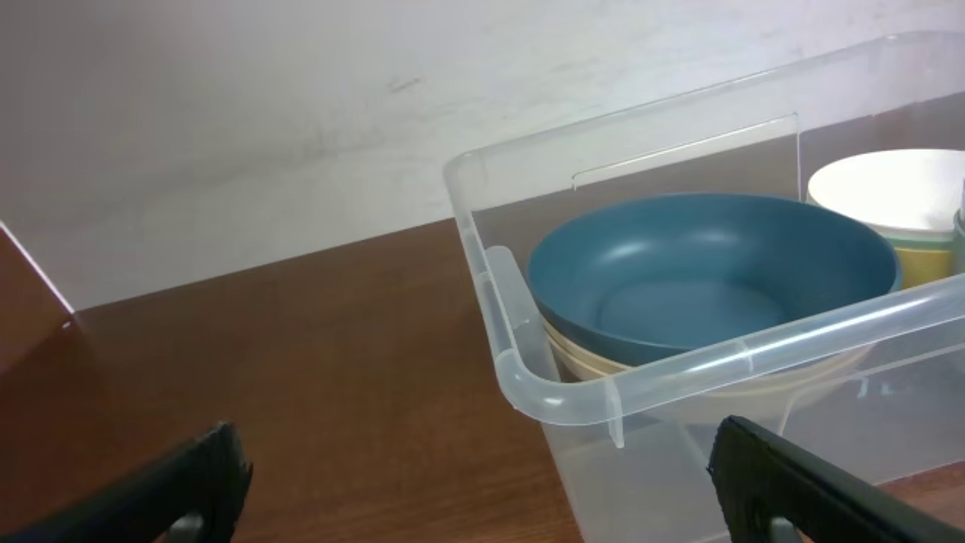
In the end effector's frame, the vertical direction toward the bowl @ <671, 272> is down.
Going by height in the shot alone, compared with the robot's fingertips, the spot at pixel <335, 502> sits lower.
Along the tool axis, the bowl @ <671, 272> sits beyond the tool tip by 26.2 centimeters.
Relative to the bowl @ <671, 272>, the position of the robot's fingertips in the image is lower.
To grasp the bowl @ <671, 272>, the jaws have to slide right.
